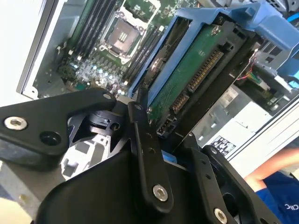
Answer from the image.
Find the depth of the surface at (184, 60).
0.121 meters
Quick one: the disk at (191, 70) nearer the lens than the blue sleeve at (266, 198)? (yes/no)
yes
what is distance between the blue sleeve at (266, 198) and the disk at (191, 70)
0.904 meters
Give me the depth of the surface at (114, 160).
0.080 meters
Which one is more distant from the lens: the surface at (96, 15) or the surface at (188, 199)?
the surface at (96, 15)
does the surface at (222, 90) sit further than 0.05 meters away from the lens
(yes/no)
yes
